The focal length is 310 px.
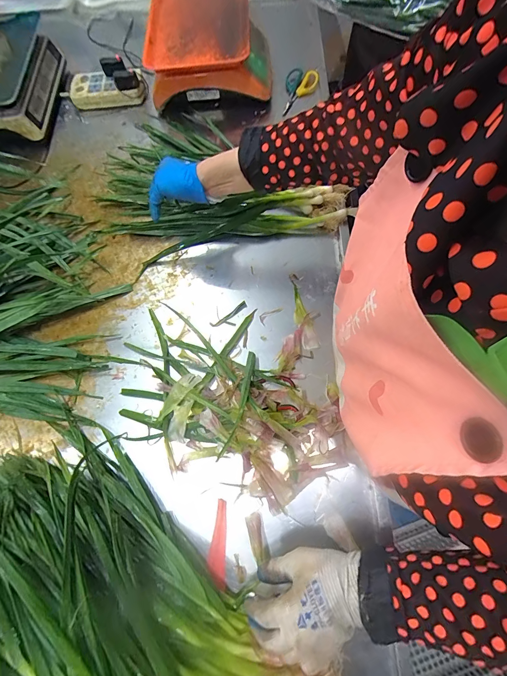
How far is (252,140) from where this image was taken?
1.449 ft

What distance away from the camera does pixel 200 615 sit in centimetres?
38.1

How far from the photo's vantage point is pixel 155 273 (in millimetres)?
634

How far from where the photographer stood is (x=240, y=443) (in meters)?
0.497

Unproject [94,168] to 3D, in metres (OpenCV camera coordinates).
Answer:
(-0.373, -0.398, 0.721)

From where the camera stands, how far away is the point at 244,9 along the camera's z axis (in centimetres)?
79.5

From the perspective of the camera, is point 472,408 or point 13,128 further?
point 13,128

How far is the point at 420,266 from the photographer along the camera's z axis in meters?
0.173

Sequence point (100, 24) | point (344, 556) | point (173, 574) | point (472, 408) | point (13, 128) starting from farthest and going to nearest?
1. point (100, 24)
2. point (13, 128)
3. point (173, 574)
4. point (344, 556)
5. point (472, 408)

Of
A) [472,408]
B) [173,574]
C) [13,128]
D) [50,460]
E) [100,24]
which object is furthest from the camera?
[100,24]

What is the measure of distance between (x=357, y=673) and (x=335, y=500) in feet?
0.704

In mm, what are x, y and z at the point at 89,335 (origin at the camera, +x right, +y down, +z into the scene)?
(-319, -6, 595)

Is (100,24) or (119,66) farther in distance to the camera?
(100,24)

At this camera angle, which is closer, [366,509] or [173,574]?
[173,574]

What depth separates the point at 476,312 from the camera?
0.159 metres

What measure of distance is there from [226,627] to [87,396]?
0.410 metres

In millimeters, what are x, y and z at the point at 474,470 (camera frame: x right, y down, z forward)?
(126, 75, 175)

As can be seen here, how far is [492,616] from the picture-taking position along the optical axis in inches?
10.18

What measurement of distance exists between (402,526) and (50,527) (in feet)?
1.575

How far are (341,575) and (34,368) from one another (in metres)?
0.566

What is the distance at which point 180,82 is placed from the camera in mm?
717

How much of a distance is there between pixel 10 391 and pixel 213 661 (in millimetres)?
519

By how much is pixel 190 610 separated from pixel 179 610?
0.046 feet
